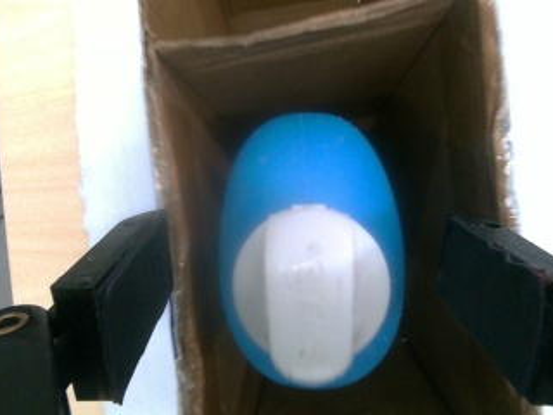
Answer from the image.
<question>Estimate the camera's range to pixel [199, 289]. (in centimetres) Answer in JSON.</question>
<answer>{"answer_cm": 12.1}</answer>
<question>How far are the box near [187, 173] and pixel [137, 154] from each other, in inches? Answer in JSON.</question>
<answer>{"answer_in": 7.0}</answer>
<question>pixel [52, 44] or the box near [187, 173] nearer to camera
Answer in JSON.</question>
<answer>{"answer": "box near [187, 173]"}</answer>
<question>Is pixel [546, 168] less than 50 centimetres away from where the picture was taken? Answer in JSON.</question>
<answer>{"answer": true}</answer>
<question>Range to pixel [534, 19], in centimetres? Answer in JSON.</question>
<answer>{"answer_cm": 25.4}</answer>
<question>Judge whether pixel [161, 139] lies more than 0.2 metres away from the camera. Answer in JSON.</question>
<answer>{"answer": false}</answer>
